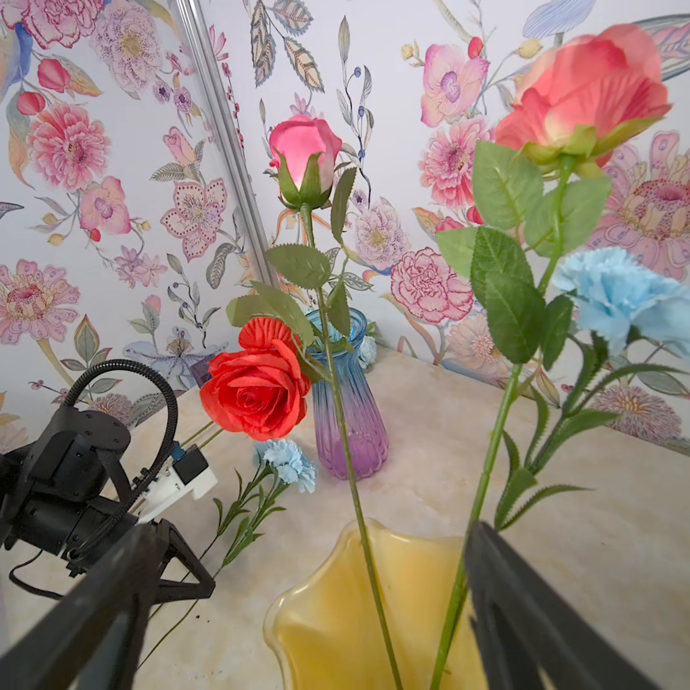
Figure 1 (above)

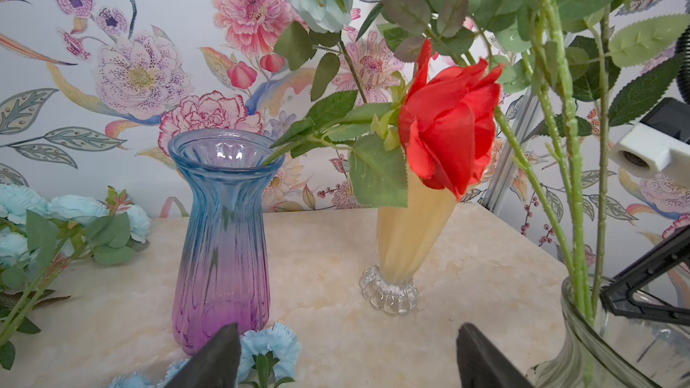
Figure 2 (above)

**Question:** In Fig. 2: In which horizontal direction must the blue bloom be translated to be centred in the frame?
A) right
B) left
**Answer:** A) right

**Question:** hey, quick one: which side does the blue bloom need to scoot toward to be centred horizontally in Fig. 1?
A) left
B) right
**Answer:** A) left

